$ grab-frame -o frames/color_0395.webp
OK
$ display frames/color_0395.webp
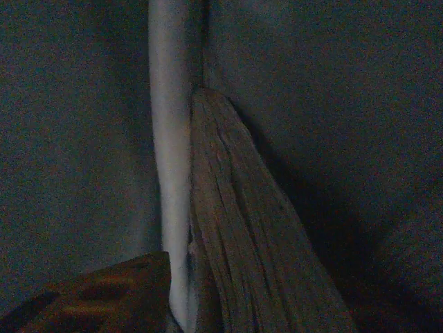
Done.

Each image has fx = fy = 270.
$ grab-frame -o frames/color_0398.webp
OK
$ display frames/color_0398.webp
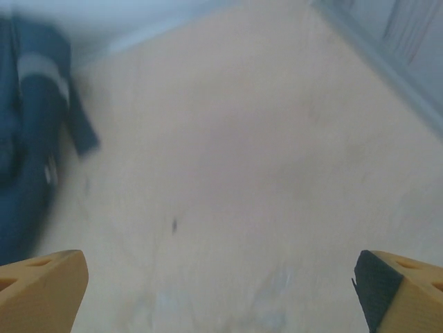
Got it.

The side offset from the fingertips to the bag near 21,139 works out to 170 mm left.
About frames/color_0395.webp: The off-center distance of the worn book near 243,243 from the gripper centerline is 5 mm right.
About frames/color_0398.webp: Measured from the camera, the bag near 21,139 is 228 mm away.
